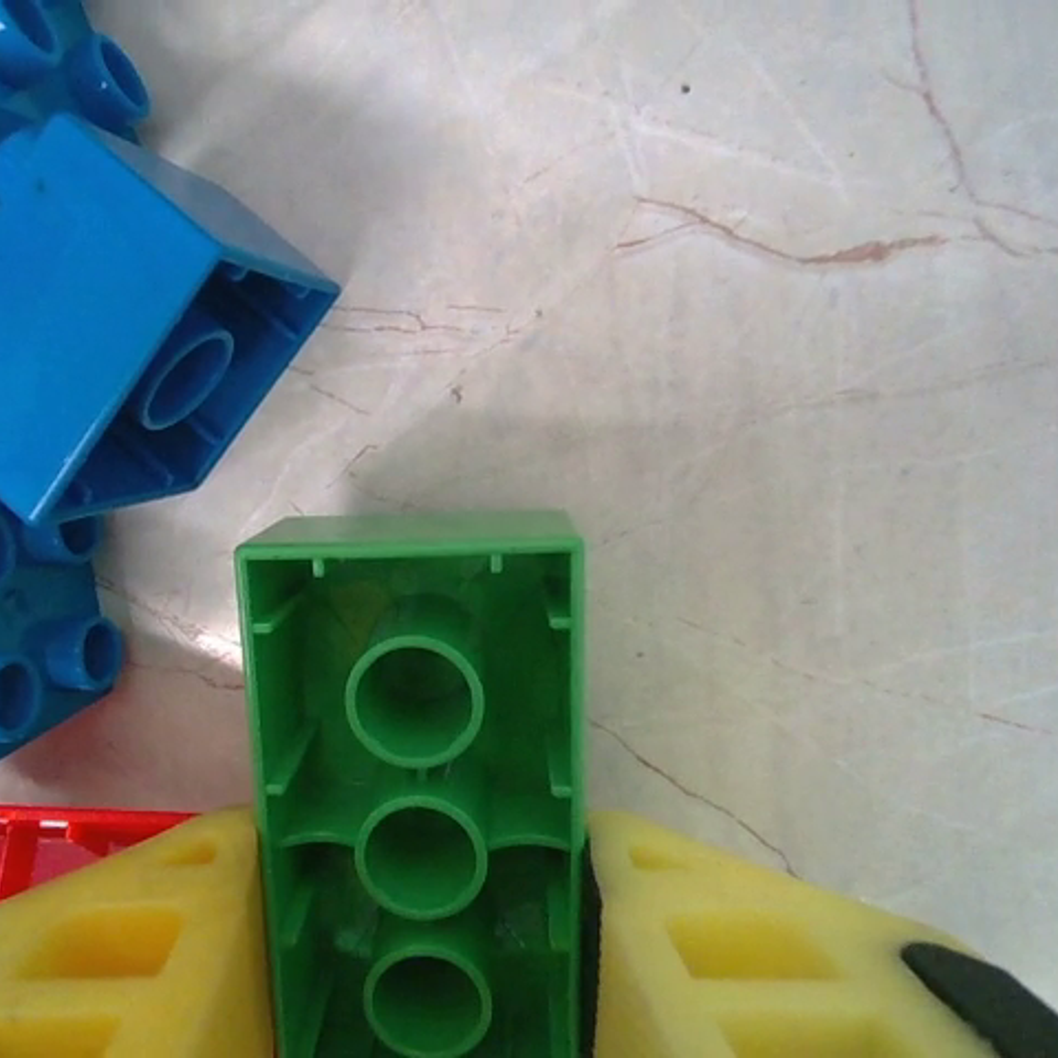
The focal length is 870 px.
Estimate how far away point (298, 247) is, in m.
0.100
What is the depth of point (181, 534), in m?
0.110
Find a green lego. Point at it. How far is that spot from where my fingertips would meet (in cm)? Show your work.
Where the fingertips would meet: at (424, 858), depth ~ 9.3 cm
Green lego: at (413, 644), depth ~ 7.7 cm
Ahead = object depth - fingertip depth = 7.7 - 9.3 = -1.6 cm
Right of the fingertips ~ -0.1 cm
Down from the fingertips ~ -2.5 cm
Straight-line distance = sqrt(ahead**2 + right**2 + down**2) = sqrt((-1.6)**2 + (-0.1)**2 + (-2.5)**2) = 3.0 cm
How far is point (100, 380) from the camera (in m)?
0.075
